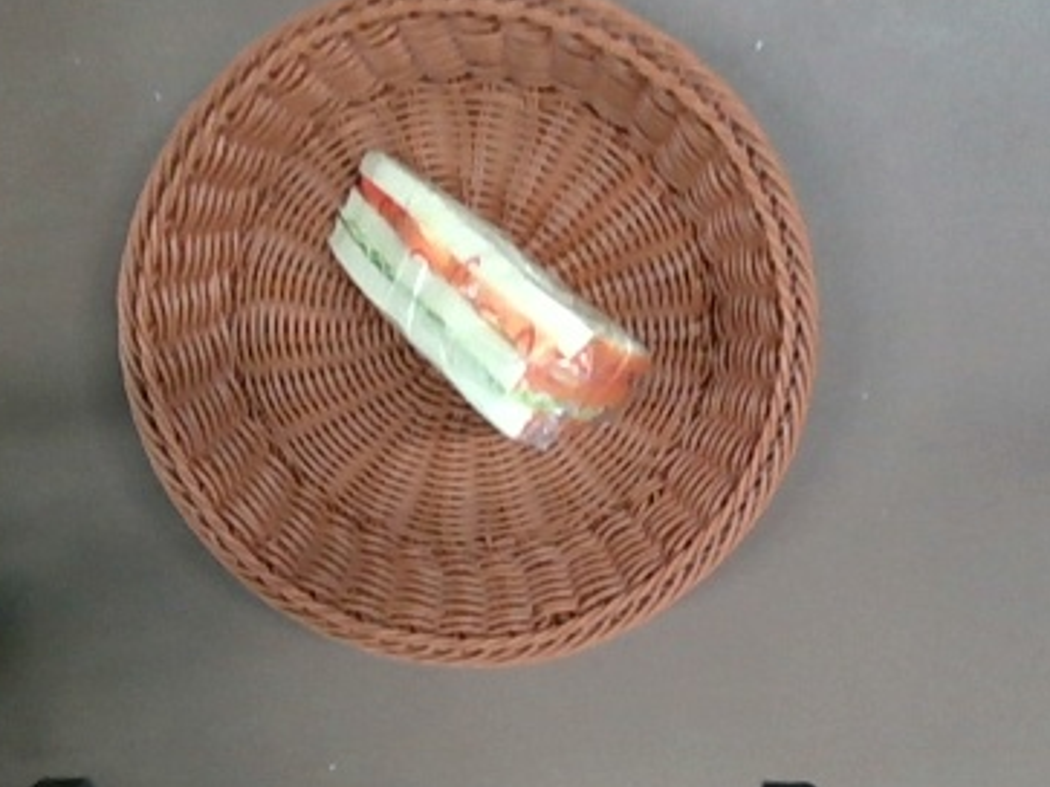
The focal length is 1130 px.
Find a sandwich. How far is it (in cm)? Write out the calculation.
Position in the image: (484, 302)
Edges: (429, 363), (519, 249)
Apparent size = sqrt((519 - 429)**2 + (363 - 249)**2) = 145 px
Actual size ~ 5.5 cm
Distance from the camera = focal length * actual size / apparent size = 1130 * 5.5 / 145 = 42.9 cm
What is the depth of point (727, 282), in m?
0.495
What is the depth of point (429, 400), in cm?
52.3
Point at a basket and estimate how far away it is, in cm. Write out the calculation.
Position in the image: (253, 455)
Edges: (157, 476), (778, 165)
Apparent size = sqrt((778 - 157)**2 + (476 - 165)**2) = 695 px
Actual size ~ 29.4 cm
Distance from the camera = focal length * actual size / apparent size = 1130 * 29.4 / 695 = 47.8 cm
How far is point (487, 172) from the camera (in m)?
0.494
